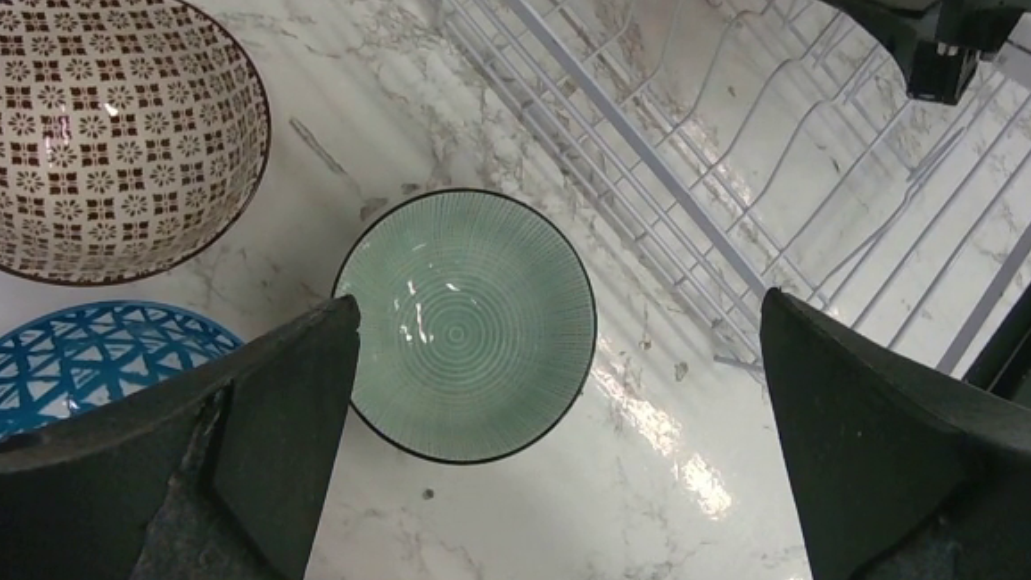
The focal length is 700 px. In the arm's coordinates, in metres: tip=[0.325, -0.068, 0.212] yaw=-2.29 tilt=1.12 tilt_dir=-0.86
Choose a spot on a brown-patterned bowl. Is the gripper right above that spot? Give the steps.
Brown-patterned bowl: pixel (111, 129)
Where the gripper would land: (444, 350)
Offset right in the image: about -0.148 m
Offset up in the image: about 0.091 m
Image right, in the arm's axes = (cos(yaw), sin(yaw)) = (cos(-2.29), sin(-2.29)) = (-0.659, -0.752)
Image up, in the arm's axes = (-sin(yaw), cos(yaw)) = (0.752, -0.659)
Move = offset right * image right + offset up * image up = -0.148 * (-0.659, -0.752) + 0.091 * (0.752, -0.659) = (0.166, 0.051) m
New position = tip + move = (0.325, -0.068) + (0.166, 0.051) = (0.491, -0.017) m
Distance to move = sqrt(0.166^2 + 0.051^2) = 0.174 m
Lined up (within 0.02 m)? 0.174 >= 0.02, so no
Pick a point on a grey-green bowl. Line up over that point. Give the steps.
Grey-green bowl: pixel (462, 325)
Where the gripper would land: (444, 350)
Offset right in the image: about 0.009 m
Offset up in the image: about 0.011 m
Image right, in the arm's axes = (cos(yaw), sin(yaw)) = (cos(-2.29), sin(-2.29)) = (-0.659, -0.752)
Image up, in the arm's axes = (-sin(yaw), cos(yaw)) = (0.752, -0.659)
Move = offset right * image right + offset up * image up = 0.009 * (-0.659, -0.752) + 0.011 * (0.752, -0.659) = (0.002, -0.014) m
New position = tip + move = (0.325, -0.068) + (0.002, -0.014) = (0.327, -0.082) m
Distance to move = sqrt(0.002^2 + (-0.014)^2) = 0.014 m
Lined up to begin with (within 0.02 m)? 0.014 < 0.02, so yes
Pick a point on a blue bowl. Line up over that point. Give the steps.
Blue bowl: pixel (74, 356)
Where the gripper would land: (444, 350)
Offset right in the image: about -0.144 m
Offset up in the image: about -0.005 m
Image right, in the arm's axes = (cos(yaw), sin(yaw)) = (cos(-2.29), sin(-2.29)) = (-0.659, -0.752)
Image up, in the arm's axes = (-sin(yaw), cos(yaw)) = (0.752, -0.659)
Move = offset right * image right + offset up * image up = -0.144 * (-0.659, -0.752) + (-0.005) * (0.752, -0.659) = (0.091, 0.112) m
New position = tip + move = (0.325, -0.068) + (0.091, 0.112) = (0.416, 0.044) m
Distance to move = sqrt(0.091^2 + 0.112^2) = 0.144 m
Lined up to begin with (within 0.02 m)? 0.144 >= 0.02, so no
